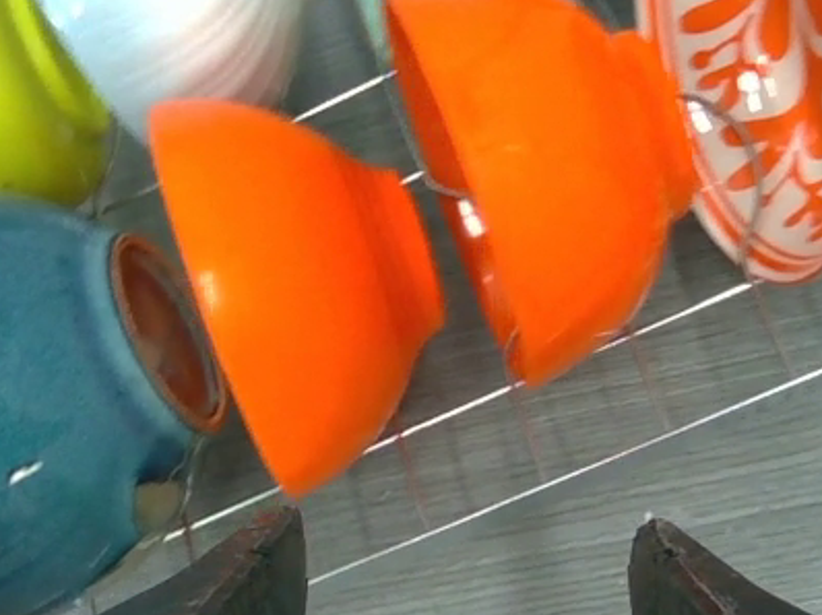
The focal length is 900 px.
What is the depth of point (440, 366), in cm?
32.3
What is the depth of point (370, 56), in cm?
35.5
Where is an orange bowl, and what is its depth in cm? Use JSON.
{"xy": [279, 275], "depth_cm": 20.3}
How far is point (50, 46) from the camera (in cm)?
26.8
